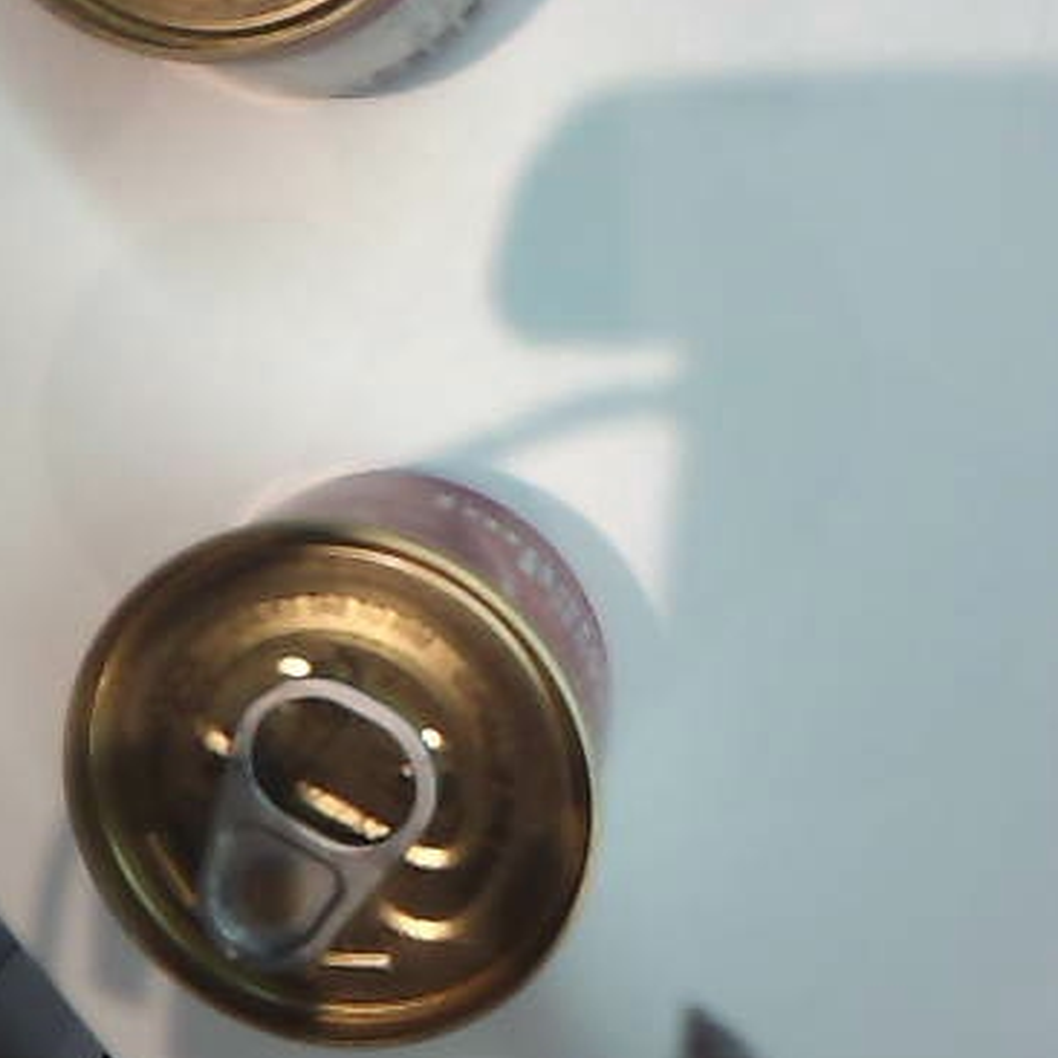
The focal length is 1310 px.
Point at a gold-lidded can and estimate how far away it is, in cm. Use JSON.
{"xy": [336, 718], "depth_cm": 12.5}
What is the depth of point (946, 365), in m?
0.143
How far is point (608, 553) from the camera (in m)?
0.156
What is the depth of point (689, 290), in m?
0.148
